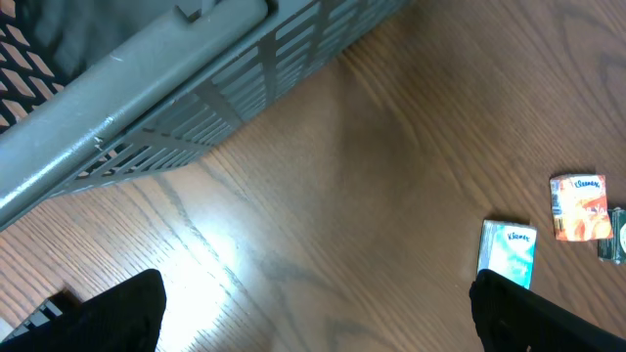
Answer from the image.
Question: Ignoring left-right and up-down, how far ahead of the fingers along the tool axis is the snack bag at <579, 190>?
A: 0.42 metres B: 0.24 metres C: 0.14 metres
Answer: B

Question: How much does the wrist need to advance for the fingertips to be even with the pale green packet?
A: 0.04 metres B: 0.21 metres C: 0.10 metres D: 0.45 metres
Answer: B

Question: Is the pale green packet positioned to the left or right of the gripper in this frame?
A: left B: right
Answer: B

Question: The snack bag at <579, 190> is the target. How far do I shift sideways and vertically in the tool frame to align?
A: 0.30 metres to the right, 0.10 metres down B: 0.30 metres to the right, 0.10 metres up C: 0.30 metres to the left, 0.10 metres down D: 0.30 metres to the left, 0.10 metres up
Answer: A

